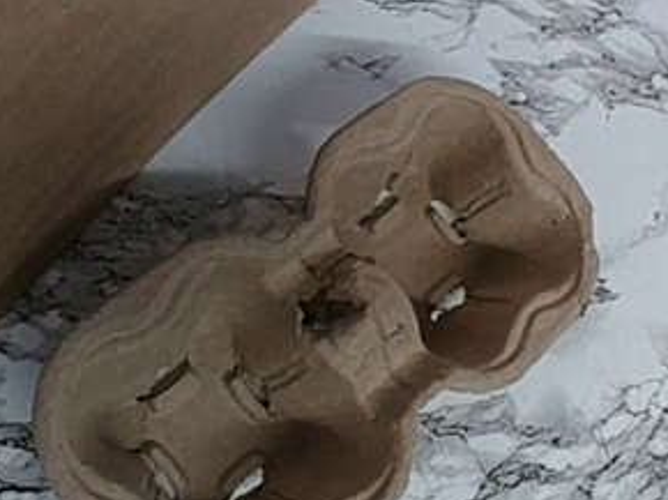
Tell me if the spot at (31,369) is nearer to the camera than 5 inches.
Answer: no
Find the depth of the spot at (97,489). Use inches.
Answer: about 8.0 inches
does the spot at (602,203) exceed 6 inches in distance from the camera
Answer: yes
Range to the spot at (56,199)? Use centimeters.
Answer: about 21.1 centimeters
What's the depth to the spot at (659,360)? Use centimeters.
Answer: about 34.7 centimeters
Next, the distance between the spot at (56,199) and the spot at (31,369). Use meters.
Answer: about 0.066 meters
